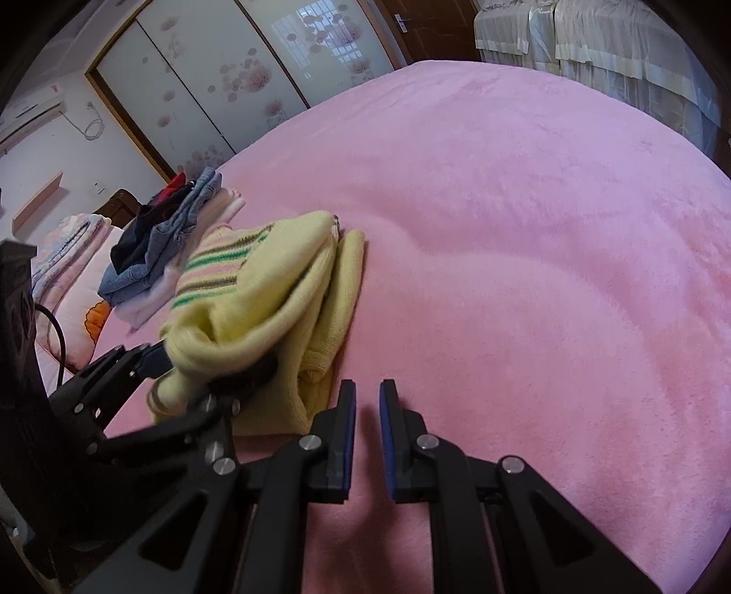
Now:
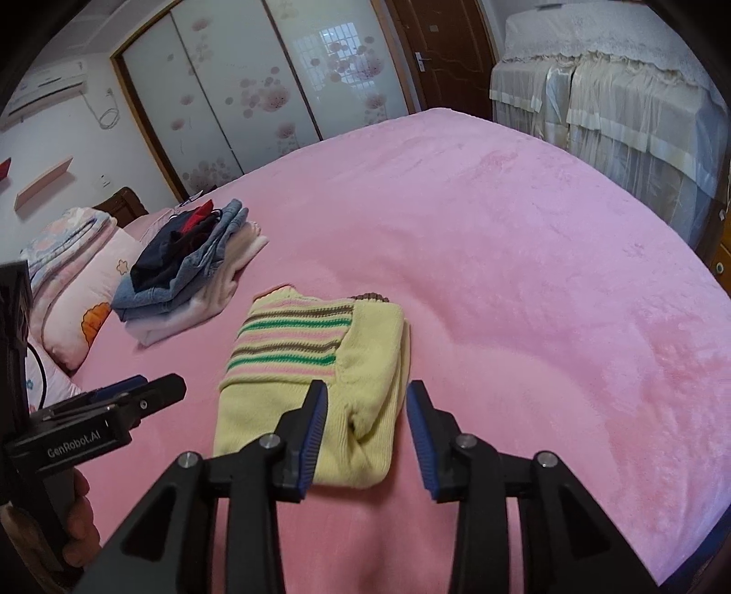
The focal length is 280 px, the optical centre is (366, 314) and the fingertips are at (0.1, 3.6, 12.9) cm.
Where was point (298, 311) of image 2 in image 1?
[224, 246]
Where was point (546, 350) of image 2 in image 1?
[543, 246]
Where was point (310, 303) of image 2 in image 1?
[238, 235]
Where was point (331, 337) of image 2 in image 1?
[246, 261]
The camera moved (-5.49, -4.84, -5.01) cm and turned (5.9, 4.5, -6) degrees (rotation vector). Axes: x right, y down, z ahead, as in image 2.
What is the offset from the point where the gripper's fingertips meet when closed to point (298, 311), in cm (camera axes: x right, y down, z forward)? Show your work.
In image 1: (224, 246)
Lens distortion: too large to triangulate
Depth by eye: about 27.0 cm
Right of the camera: about -6.7 cm
Down from the camera: about -0.2 cm
From the fingertips = (right, down, depth) - fingertips = (-6.7, -0.2, 27.0) - (0.1, 3.6, 12.9) = (-6.8, -3.8, 14.1) cm
Would closing now pinch that exact spot? no
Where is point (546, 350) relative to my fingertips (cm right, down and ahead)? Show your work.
In image 1: (543, 246)
Lens distortion: too large to triangulate
Depth by eye: about 20.9 cm
Right of the camera: about 15.8 cm
Down from the camera: about 3.2 cm
From the fingertips = (right, down, depth) - fingertips = (15.8, 3.2, 20.9) - (0.1, 3.6, 12.9) = (15.7, -0.4, 8.0) cm
Would closing now pinch that exact spot? no
